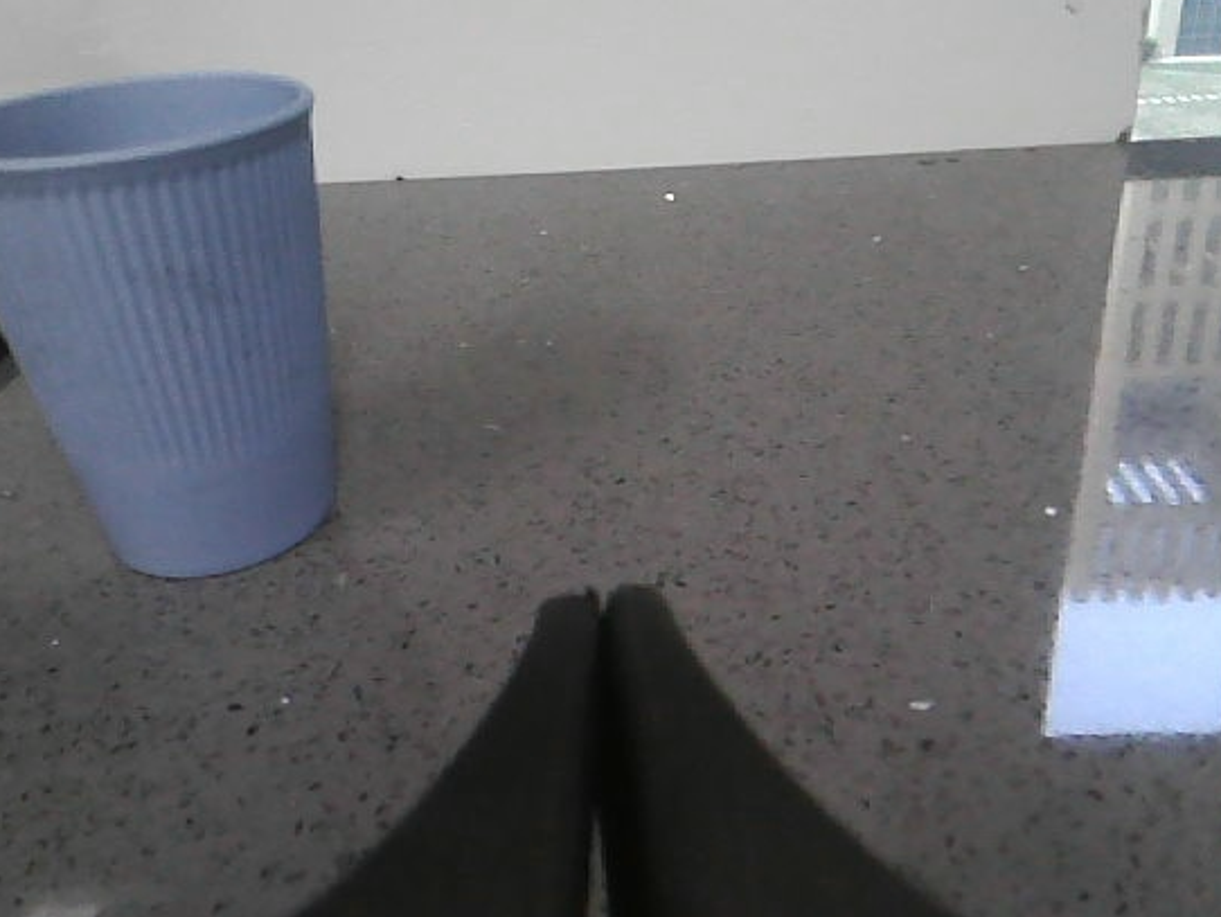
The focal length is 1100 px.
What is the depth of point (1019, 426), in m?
0.308
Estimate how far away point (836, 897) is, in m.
0.063
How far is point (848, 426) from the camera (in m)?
0.314
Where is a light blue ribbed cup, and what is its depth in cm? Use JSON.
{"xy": [138, 217], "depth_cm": 21.7}
